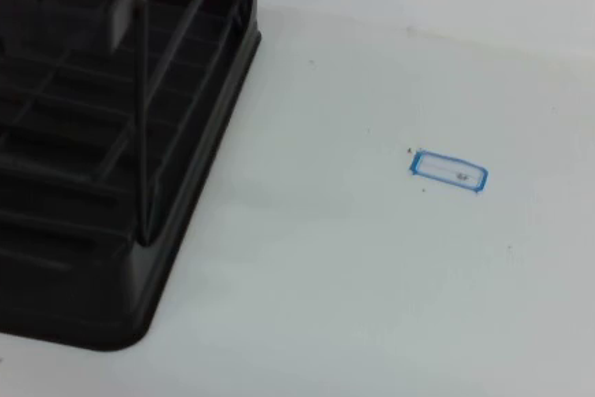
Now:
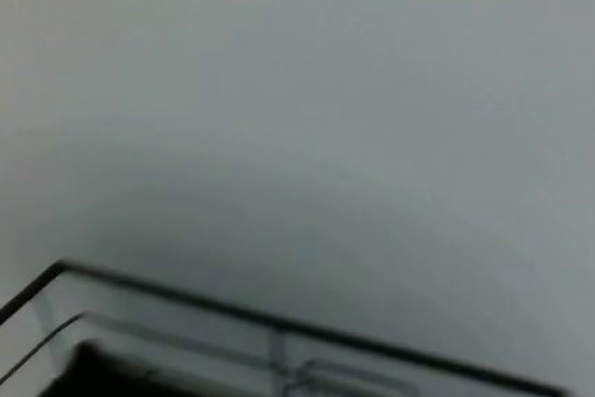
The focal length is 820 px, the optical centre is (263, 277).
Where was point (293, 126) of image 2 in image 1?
out of view
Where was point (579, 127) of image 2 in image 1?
out of view
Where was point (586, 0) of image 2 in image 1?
out of view
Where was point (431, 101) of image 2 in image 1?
out of view
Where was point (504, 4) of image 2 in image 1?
out of view
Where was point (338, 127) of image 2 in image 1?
out of view
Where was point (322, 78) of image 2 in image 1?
out of view
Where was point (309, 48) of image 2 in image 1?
out of view
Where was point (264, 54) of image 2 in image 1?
out of view
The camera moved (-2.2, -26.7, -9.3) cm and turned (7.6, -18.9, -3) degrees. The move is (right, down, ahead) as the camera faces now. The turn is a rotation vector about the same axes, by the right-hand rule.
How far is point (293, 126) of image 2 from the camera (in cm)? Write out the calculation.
Match in image 1: out of view, so can't triangulate
Depth ≈ 49.7 cm
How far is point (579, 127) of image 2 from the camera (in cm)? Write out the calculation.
Match in image 1: out of view, so can't triangulate
Depth ≈ 42.3 cm
